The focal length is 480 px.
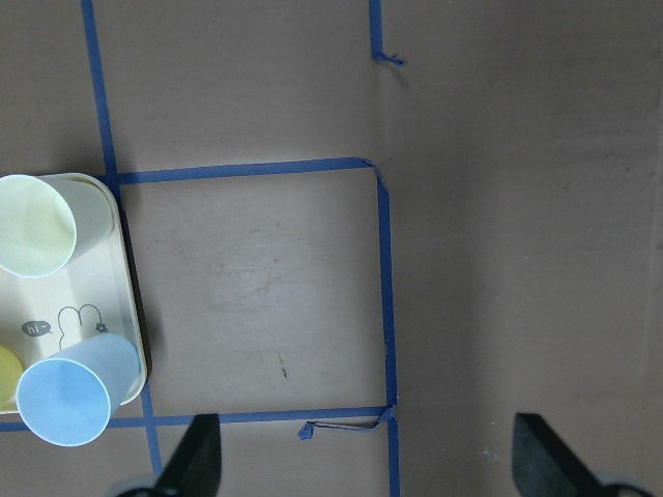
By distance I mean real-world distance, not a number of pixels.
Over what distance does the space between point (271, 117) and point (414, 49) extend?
132 mm

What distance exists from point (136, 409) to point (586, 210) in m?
0.463

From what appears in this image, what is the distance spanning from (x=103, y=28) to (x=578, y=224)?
0.442 m

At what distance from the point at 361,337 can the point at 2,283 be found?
34.3 centimetres

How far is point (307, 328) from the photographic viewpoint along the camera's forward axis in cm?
45.2

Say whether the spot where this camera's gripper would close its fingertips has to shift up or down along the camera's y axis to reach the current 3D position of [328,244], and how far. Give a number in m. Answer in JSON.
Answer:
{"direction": "up", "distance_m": 0.063}

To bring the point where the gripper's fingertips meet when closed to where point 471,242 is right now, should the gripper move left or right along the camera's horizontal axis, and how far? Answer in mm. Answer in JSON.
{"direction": "right", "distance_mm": 111}

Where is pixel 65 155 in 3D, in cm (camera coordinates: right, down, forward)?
(-23.9, -8.4, 42.7)

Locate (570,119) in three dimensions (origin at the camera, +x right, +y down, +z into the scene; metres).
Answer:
(0.200, -0.111, 0.407)

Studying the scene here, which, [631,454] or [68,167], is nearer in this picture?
[68,167]

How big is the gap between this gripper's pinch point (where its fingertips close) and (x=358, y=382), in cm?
30.9

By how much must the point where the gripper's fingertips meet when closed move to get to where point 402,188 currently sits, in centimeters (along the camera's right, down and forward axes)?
(4.8, -11.2, 26.3)

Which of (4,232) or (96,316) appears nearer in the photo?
(4,232)

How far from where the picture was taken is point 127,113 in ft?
1.369

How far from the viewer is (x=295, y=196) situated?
1.401ft

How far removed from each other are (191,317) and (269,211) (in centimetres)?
12.7

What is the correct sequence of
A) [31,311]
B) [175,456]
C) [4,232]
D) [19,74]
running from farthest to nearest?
[31,311] > [19,74] > [4,232] > [175,456]

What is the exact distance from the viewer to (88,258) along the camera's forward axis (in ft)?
1.459

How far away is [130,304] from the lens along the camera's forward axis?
1.468 ft

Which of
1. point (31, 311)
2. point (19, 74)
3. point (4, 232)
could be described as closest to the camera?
point (4, 232)

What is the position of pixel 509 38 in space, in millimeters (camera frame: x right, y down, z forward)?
(144, -175, 396)

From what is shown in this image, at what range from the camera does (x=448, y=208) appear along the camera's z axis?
0.425 metres

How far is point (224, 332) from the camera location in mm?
455

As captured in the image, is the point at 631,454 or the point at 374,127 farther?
the point at 631,454

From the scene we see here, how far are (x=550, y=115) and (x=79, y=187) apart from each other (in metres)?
0.396

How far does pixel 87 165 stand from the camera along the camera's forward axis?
0.428 meters

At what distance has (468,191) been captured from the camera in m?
0.422
